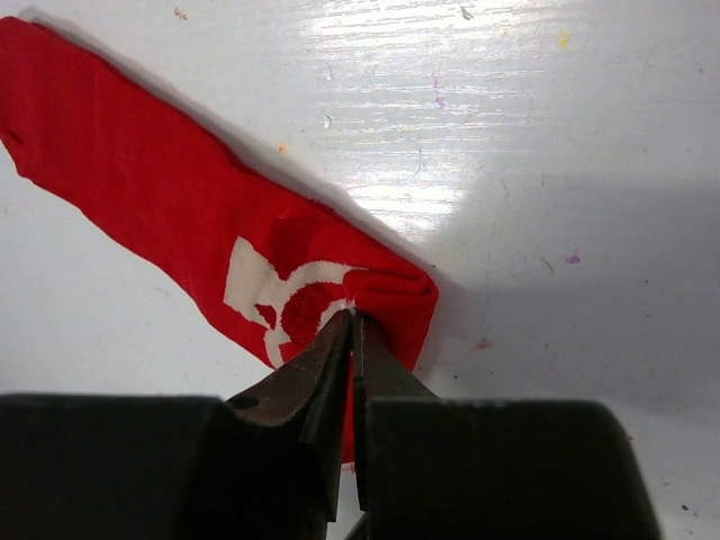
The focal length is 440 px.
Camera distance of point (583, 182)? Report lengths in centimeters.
10.8
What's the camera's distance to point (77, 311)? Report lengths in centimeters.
29.0
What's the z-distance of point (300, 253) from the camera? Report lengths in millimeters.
152
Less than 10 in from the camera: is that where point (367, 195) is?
yes
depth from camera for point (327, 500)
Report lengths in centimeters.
7.3
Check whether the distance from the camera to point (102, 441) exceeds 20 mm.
yes
